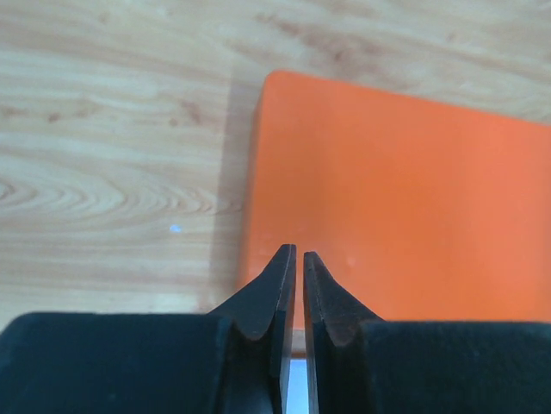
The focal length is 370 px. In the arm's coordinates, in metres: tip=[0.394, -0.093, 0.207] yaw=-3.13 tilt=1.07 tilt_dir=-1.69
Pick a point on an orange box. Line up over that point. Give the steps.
Orange box: at (413, 185)
Where the gripper would land: (247, 268)
Offset right in the image ≈ 0.126 m
Offset up in the image ≈ 0.069 m
Image right, in the arm's axes = (cos(yaw), sin(yaw)) = (cos(-3.13), sin(-3.13)) = (-1.000, -0.012)
Image up, in the arm's axes = (-sin(yaw), cos(yaw)) = (0.012, -1.000)
Move = offset right × image right + offset up × image up = 0.126 × (-1.000, -0.012) + 0.069 × (0.012, -1.000) = (-0.125, -0.071) m
Goal = tip + move = (0.394, -0.093) + (-0.125, -0.071) = (0.269, -0.164) m
Length of the move = √((-0.125)² + (-0.071)²) = 0.144 m
Lined up before the move (within 0.02 m)? 0.144 ≥ 0.02, so no
